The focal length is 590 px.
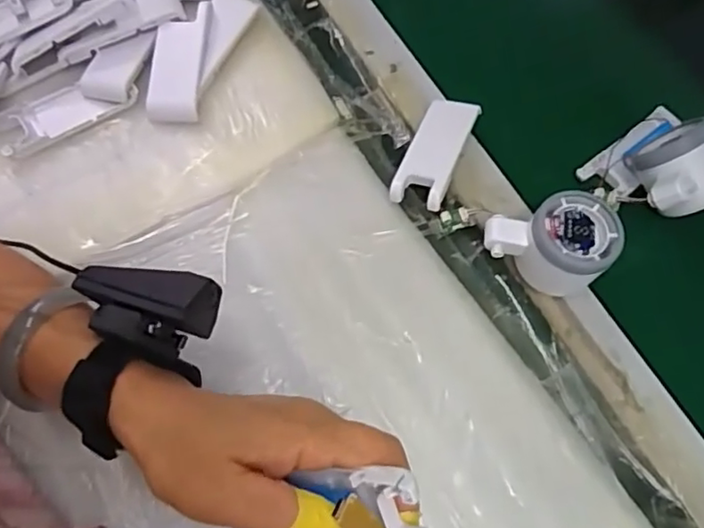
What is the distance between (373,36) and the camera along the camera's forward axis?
50.5 centimetres

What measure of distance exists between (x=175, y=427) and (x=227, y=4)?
0.36 meters

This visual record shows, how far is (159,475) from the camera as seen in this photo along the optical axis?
0.836 ft

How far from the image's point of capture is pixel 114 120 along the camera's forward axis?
0.45 m

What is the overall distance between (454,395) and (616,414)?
0.350 feet

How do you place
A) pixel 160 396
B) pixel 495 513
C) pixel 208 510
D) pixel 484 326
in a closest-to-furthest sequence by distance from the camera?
pixel 208 510 < pixel 160 396 < pixel 495 513 < pixel 484 326

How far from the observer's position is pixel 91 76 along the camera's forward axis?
17.84 inches

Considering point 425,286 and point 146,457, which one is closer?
point 146,457

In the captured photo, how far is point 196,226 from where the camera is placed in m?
0.43

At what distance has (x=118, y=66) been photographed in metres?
0.46

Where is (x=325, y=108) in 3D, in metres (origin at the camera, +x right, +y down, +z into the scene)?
(-0.021, -0.124, 0.474)

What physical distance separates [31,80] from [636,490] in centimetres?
51.8

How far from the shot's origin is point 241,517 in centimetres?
24.3

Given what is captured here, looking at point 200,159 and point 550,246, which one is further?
point 200,159

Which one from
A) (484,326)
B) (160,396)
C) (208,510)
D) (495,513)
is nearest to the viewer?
(208,510)

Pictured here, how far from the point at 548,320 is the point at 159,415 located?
26.8 centimetres

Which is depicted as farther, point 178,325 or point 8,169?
point 8,169

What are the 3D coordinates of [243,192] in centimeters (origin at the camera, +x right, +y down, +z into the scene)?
(-8.0, -5.3, 44.0)

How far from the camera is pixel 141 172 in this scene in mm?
438

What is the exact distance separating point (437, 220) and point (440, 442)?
0.514ft

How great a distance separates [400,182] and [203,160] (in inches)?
5.82

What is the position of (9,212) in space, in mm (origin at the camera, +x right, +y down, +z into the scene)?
(-241, -36, 417)

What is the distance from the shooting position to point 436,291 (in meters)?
0.42
